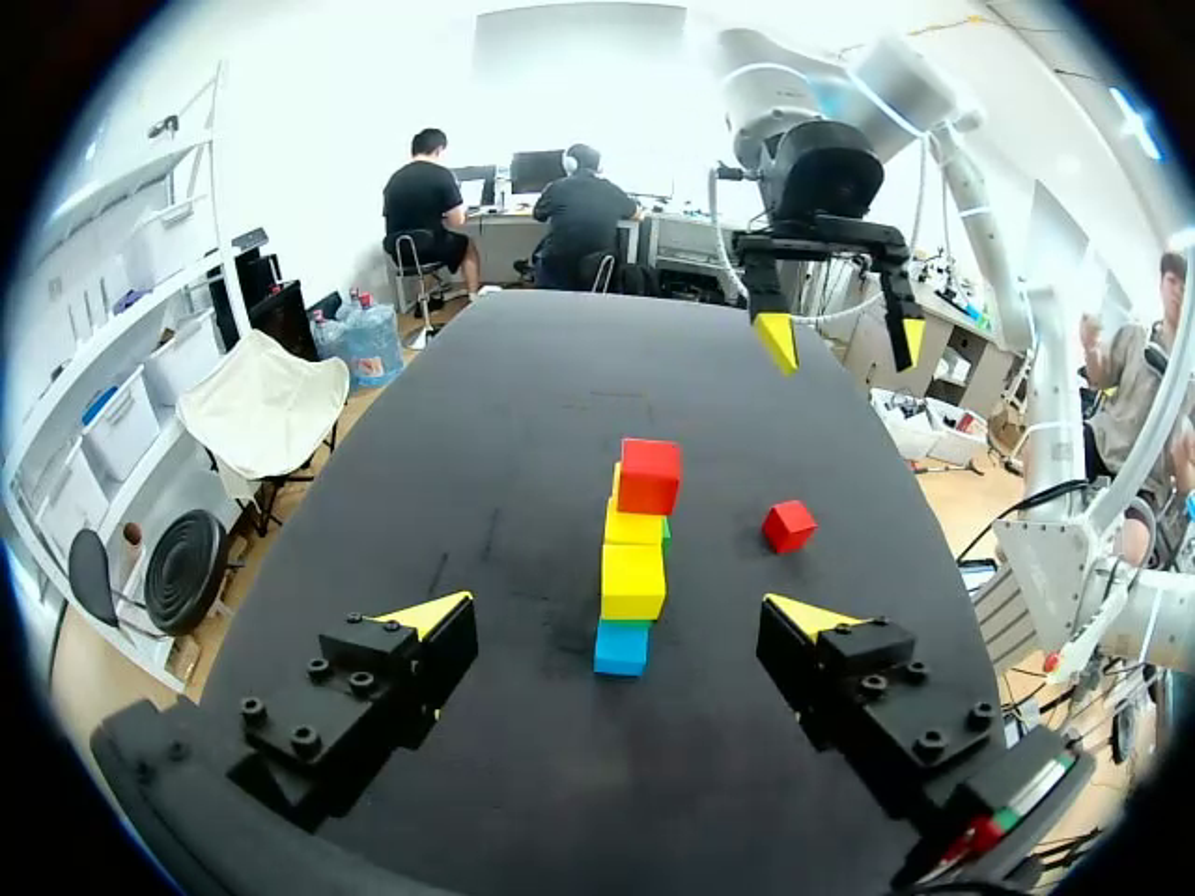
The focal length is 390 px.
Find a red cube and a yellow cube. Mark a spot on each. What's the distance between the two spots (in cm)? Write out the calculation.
Red cube: at (648, 484), depth ≈ 20.0 cm
Yellow cube: at (632, 568), depth ≈ 19.0 cm
Gap across the image ≈ 4.2 cm
Depth gap = 20.0 - 19.0 = 1.0 cm
Total distance = √(gap across the image² + depth gap²) = √(4.2² + 1.0²) = 4.3 cm
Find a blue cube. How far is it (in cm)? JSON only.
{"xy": [620, 652], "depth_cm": 21.0}
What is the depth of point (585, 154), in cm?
150.2
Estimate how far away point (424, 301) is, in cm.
219.2
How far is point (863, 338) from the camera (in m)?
1.764
